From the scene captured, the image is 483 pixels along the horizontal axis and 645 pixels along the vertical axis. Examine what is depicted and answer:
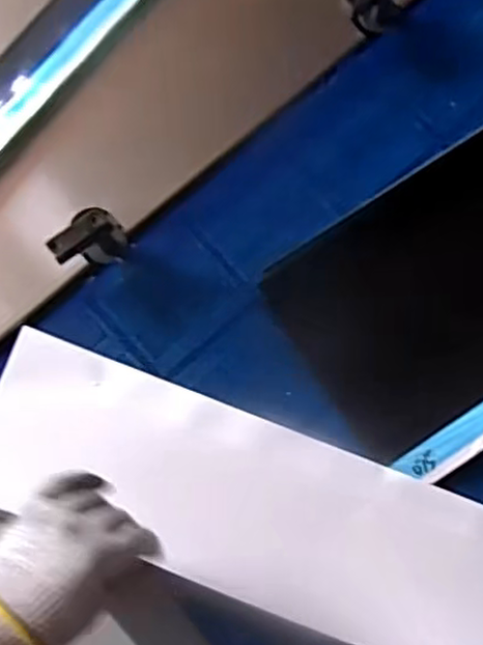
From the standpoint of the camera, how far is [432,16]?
62.0 centimetres

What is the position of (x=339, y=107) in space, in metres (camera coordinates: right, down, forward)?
(0.081, -0.170, 0.605)

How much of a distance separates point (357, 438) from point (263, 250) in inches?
6.59

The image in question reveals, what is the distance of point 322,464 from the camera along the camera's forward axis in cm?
51.4

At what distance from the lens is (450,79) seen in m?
0.601

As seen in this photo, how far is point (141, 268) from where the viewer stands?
57.4 centimetres

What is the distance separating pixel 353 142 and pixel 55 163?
0.254 metres

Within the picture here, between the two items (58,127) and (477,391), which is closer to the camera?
(477,391)

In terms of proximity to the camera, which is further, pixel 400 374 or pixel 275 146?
pixel 275 146

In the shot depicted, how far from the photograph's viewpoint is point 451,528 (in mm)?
506

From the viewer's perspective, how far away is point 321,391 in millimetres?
540

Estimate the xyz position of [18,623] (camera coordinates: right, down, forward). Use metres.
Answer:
(-0.126, 0.170, 0.375)

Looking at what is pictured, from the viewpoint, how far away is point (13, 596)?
1.257 feet

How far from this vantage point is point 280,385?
0.544 meters

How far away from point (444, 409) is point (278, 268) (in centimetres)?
16.8

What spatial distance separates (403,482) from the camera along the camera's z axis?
1.681 feet

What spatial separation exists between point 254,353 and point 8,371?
0.191 meters

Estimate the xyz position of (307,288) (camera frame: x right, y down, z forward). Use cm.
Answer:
(5.2, -2.3, 55.0)

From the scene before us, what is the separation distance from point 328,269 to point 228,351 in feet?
0.327

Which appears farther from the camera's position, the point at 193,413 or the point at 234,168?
the point at 234,168

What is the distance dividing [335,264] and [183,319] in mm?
126
